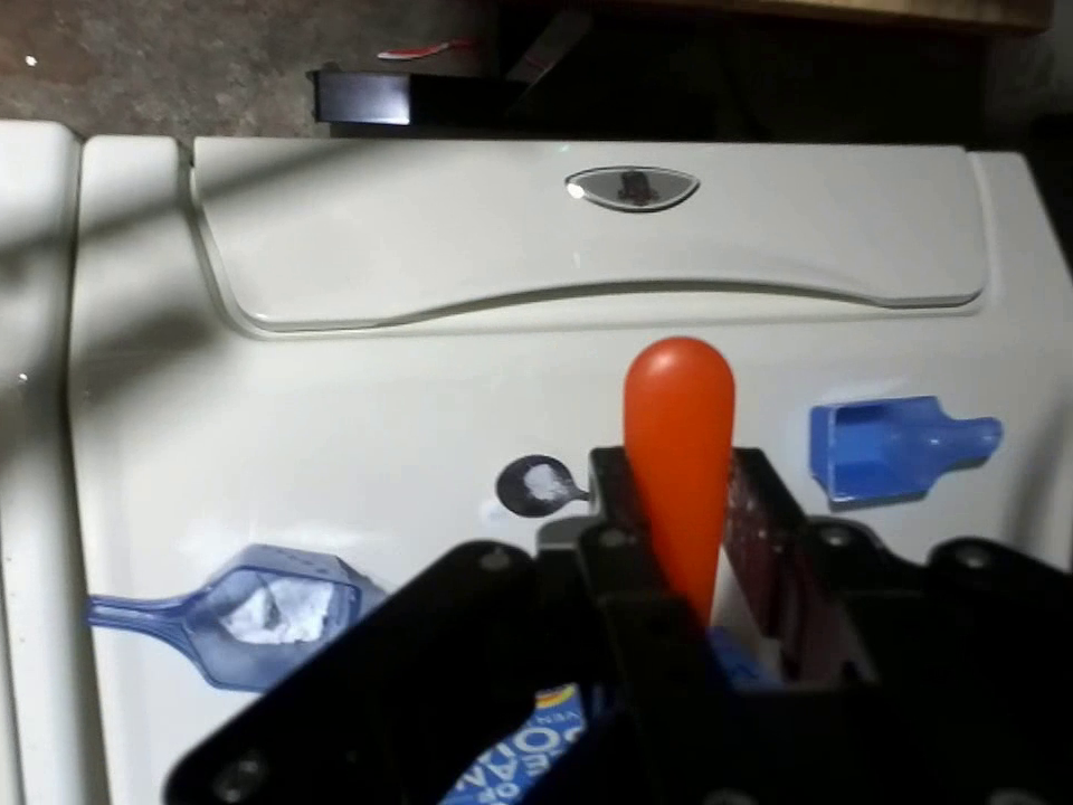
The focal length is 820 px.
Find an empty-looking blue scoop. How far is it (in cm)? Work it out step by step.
Pixel: (872, 451)
Endpoints: (810, 461), (1002, 438)
Size in pixels = √((1002 − 810)² + (461 − 438)²) = 193 px
Real size ≈ 11.8 cm
Depth = focal length × real size ÷ size in pixels = 820 × 11.8 ÷ 193 = 50.1 cm
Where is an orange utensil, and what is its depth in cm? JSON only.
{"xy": [680, 413], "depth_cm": 15.5}
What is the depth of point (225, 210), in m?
0.496
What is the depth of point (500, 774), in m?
0.416
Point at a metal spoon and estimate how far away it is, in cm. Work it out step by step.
Pixel: (535, 485)
Endpoints: (501, 502), (569, 471)
Size in pixels = √((569 − 501)² + (502 − 471)²) = 75 px
Real size ≈ 4.7 cm
Depth = focal length × real size ÷ size in pixels = 820 × 4.7 ÷ 75 = 51.4 cm
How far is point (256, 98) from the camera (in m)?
1.216
